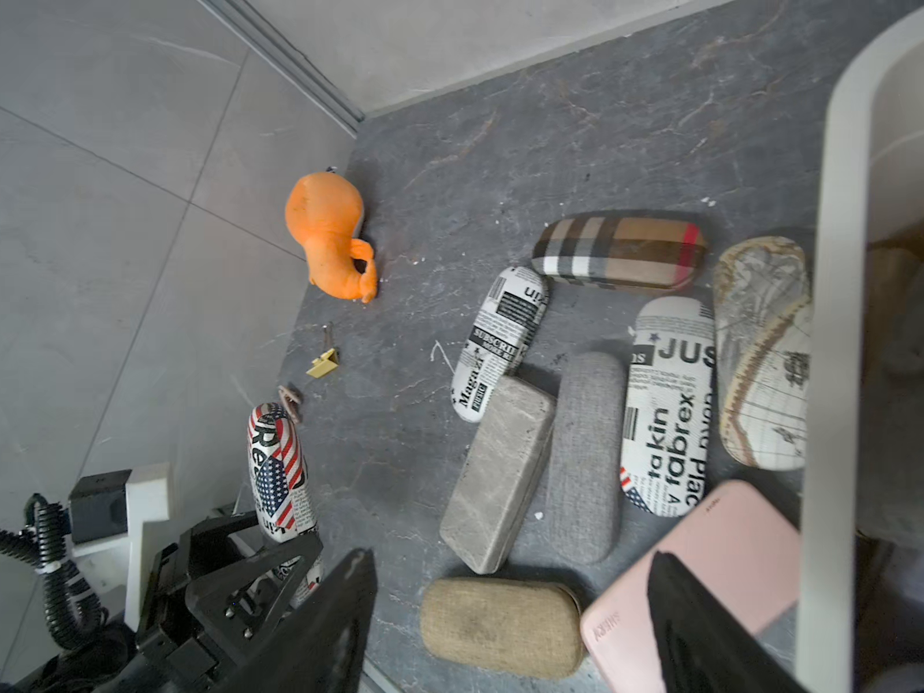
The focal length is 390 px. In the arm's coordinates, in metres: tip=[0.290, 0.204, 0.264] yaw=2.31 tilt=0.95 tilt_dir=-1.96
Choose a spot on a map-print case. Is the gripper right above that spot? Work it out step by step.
Map-print case: at (763, 359)
Spot straight below the gripper: (677, 528)
Error right in the picture: about 0.072 m
Error up in the picture: about 0.102 m
Picture right, in the arm's axes = (cos(yaw), sin(yaw)) = (cos(2.31), sin(2.31)) = (-0.674, 0.739)
Picture up, in the arm's axes = (-sin(yaw), cos(yaw)) = (-0.739, -0.674)
Move = error right * picture right + error up * picture up = 0.072 * (-0.674, 0.739) + 0.102 * (-0.739, -0.674) = (-0.124, -0.016) m
Target = tip + move = (0.290, 0.204) + (-0.124, -0.016) = (0.166, 0.188) m
Length of the move = sqrt((-0.124)^2 + (-0.016)^2) = 0.125 m
Lined up (within 0.02 m)? 0.125 >= 0.02, so no
